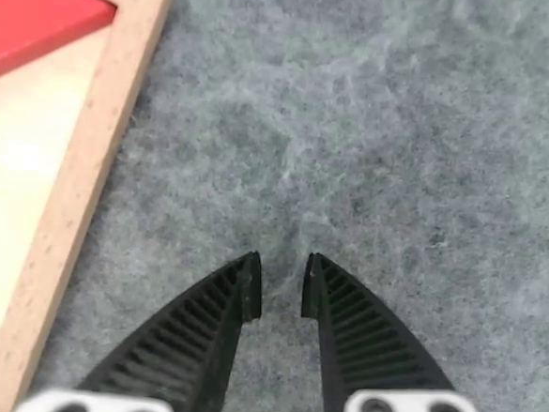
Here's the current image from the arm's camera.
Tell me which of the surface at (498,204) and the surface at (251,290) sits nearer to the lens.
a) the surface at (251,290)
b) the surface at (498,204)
a)

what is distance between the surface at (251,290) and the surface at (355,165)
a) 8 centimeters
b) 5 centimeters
b)

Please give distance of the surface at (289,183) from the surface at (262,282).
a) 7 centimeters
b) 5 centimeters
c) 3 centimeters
c)

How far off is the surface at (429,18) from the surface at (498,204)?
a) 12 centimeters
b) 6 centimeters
b)

